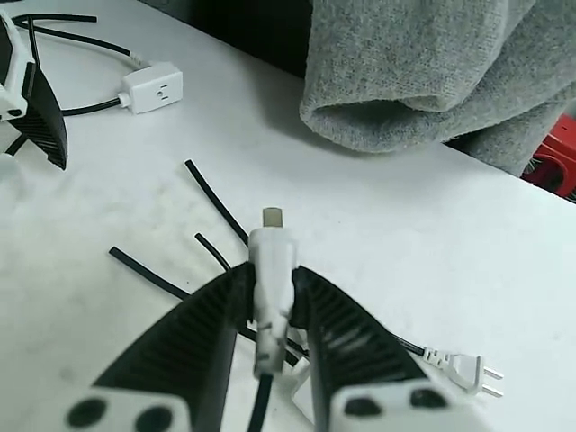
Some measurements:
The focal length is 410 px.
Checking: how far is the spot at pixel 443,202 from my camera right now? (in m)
Somewhere near 0.392 metres.
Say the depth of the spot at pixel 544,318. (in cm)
That's 33.1 centimetres.
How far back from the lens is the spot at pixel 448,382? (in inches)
It's about 10.7 inches away.
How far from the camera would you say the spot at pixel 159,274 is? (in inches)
Close to 10.4 inches.
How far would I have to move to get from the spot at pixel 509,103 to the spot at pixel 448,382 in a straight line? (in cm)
Around 21.0 centimetres.
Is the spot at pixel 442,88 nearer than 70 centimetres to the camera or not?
Yes
